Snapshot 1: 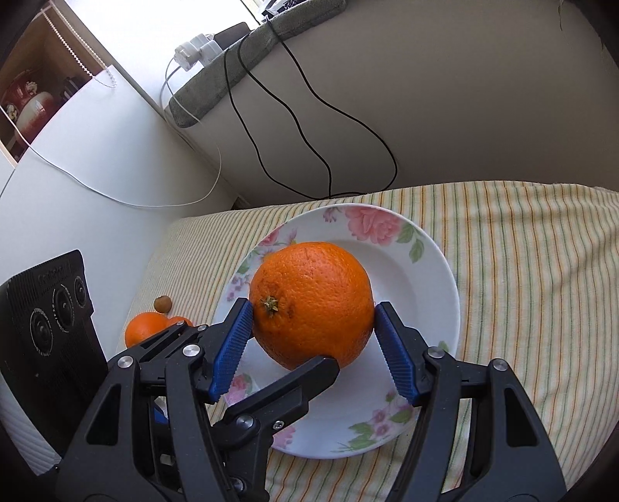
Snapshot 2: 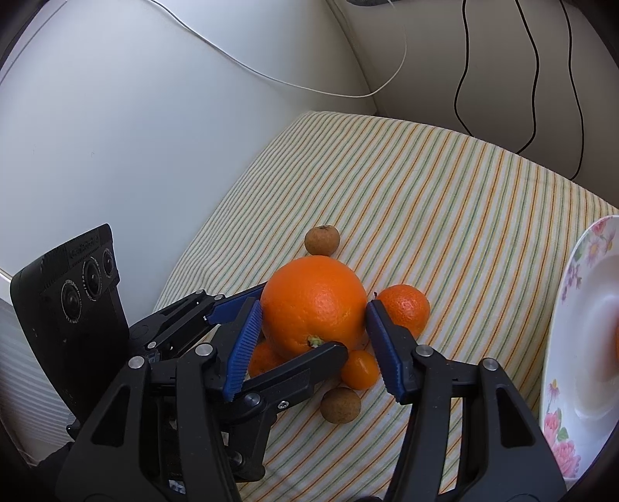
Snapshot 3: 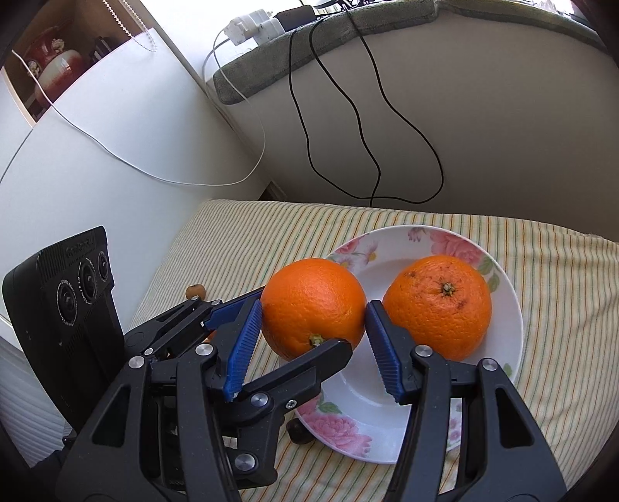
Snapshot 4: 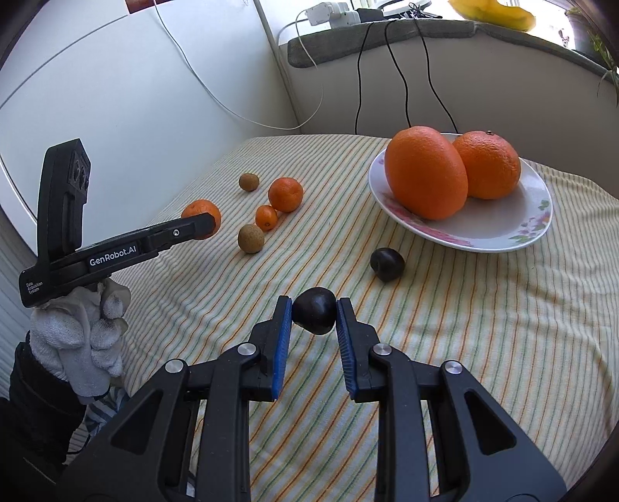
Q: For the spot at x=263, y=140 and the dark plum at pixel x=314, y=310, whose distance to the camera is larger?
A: spot at x=263, y=140
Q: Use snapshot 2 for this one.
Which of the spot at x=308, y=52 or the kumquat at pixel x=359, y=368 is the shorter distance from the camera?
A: kumquat at pixel x=359, y=368
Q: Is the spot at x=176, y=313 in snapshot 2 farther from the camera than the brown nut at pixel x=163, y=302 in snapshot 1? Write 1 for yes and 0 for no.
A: 0
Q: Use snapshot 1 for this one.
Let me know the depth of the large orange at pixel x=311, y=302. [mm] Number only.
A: 99
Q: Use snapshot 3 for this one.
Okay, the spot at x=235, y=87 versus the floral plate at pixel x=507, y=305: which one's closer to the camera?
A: floral plate at pixel x=507, y=305
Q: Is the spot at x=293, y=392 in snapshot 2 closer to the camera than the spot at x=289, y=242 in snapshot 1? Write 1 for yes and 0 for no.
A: 1
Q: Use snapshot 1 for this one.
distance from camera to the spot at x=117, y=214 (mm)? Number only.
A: 355
